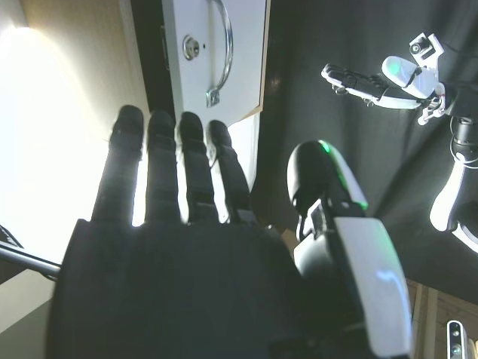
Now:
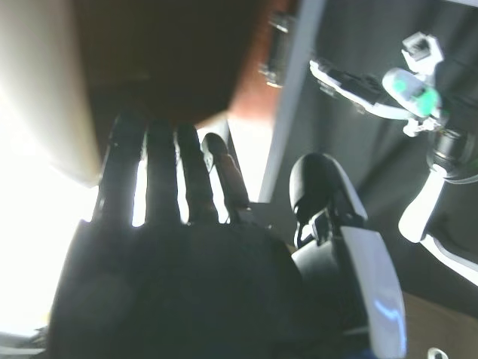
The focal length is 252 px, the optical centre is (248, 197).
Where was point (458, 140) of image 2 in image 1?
[471, 125]
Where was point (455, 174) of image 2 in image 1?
[474, 159]
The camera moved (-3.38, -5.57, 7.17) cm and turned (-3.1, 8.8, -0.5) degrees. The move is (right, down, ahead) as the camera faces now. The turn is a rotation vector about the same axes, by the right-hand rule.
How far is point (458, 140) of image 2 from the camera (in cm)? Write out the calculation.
Match in image 1: (471, 125)
Lens distortion: too large to triangulate
Depth by eye ≈ 45.3 cm
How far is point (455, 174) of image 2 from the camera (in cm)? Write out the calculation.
Match in image 1: (474, 159)
Lens distortion: too large to triangulate
Depth by eye ≈ 47.7 cm
